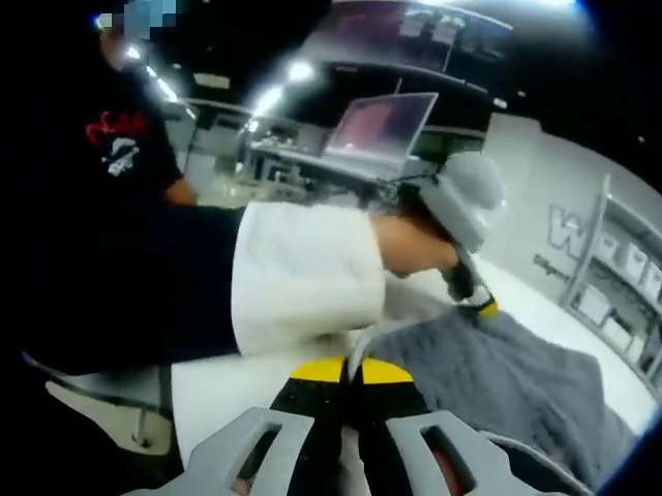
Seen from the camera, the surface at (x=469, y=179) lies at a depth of 6 inches.
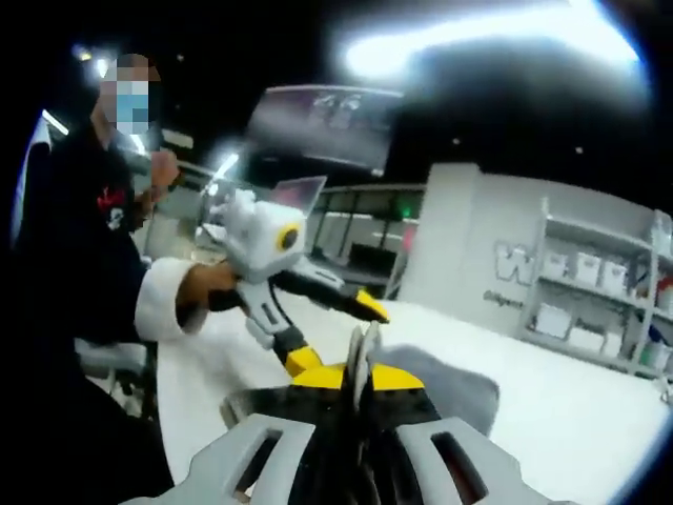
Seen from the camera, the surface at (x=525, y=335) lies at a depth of 59 inches.
